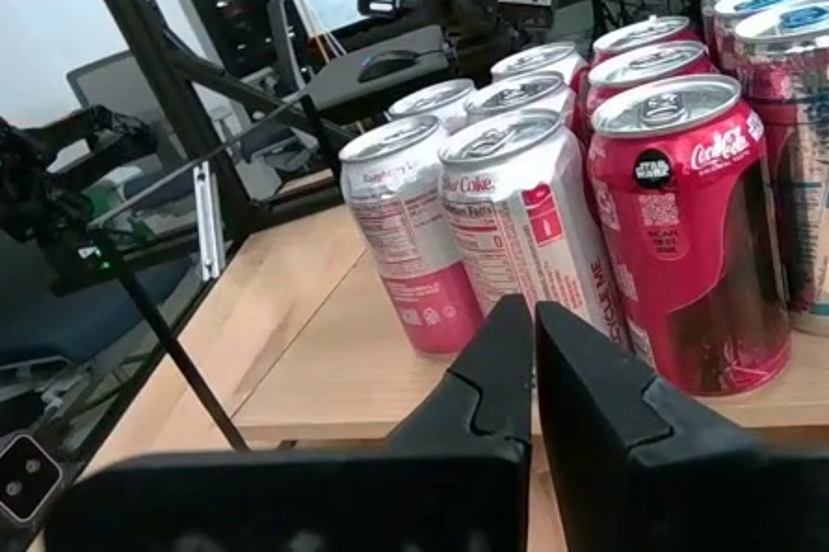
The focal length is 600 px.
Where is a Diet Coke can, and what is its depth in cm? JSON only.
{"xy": [391, 171], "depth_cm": 28.6}
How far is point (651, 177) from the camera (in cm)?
20.7
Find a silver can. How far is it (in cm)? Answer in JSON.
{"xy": [519, 216], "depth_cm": 23.4}
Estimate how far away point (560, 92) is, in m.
0.297
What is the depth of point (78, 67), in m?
2.724
